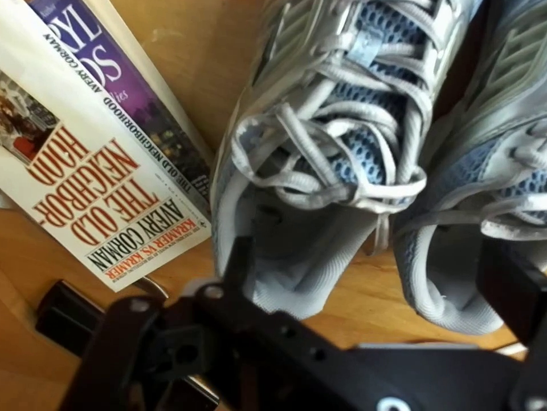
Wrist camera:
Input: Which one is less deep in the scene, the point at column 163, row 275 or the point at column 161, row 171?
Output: point at column 161, row 171
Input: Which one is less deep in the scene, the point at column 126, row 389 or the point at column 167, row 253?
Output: point at column 126, row 389
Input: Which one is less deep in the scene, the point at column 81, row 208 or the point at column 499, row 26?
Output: point at column 499, row 26
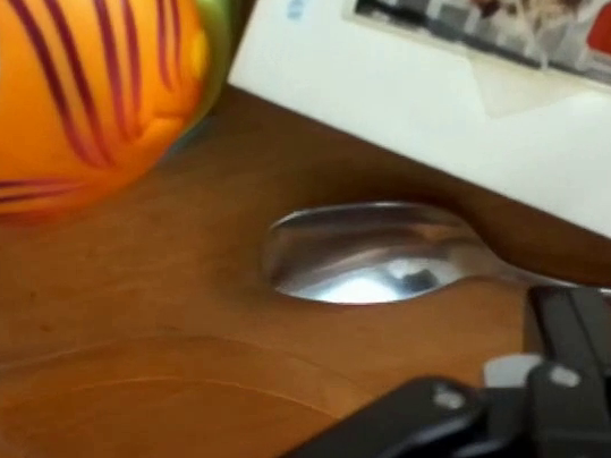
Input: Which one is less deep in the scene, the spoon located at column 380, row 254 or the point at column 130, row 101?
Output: point at column 130, row 101
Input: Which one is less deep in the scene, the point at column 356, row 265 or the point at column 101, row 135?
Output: point at column 101, row 135
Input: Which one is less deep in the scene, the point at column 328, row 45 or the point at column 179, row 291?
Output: point at column 328, row 45
